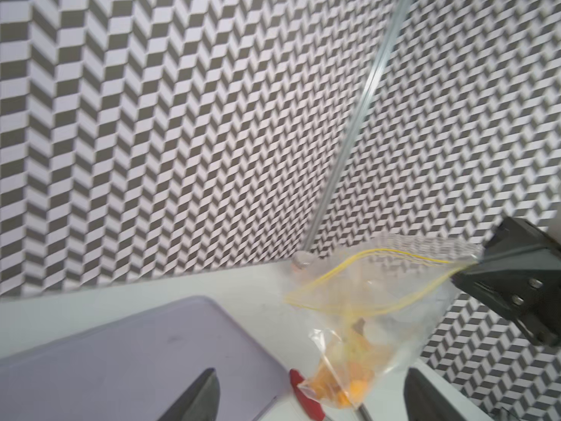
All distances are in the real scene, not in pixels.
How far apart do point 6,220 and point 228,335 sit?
39.3cm

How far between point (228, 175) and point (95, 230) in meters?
0.285

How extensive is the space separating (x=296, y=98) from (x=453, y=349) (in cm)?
74.0

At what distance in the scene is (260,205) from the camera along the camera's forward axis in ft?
2.441

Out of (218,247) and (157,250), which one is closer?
(157,250)

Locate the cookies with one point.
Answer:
[345, 386]

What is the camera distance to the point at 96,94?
410 mm

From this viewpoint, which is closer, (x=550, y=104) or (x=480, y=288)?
(x=480, y=288)

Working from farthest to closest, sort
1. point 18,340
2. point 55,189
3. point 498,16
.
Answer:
1. point 498,16
2. point 55,189
3. point 18,340

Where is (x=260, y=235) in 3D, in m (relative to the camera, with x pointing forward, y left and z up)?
(0.798, 0.060, -0.077)

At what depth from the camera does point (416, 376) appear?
81mm

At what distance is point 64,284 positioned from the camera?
46.9cm

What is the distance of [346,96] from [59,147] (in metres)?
0.699

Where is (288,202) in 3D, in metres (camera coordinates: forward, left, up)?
(0.822, -0.028, 0.020)

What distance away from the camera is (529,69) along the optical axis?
0.568m

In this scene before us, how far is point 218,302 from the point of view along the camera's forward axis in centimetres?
57.6

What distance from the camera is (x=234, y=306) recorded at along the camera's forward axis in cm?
58.6

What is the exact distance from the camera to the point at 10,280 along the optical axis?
16.82 inches

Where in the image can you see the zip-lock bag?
[378, 303]
